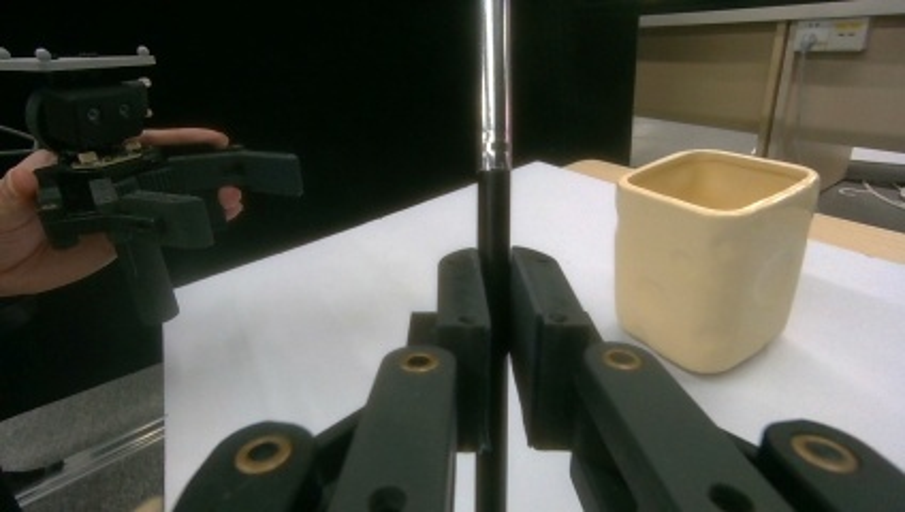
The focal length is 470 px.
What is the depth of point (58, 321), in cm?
114.9
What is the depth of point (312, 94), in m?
0.754
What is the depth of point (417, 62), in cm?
84.1
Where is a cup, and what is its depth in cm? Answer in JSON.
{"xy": [684, 272], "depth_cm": 24.9}
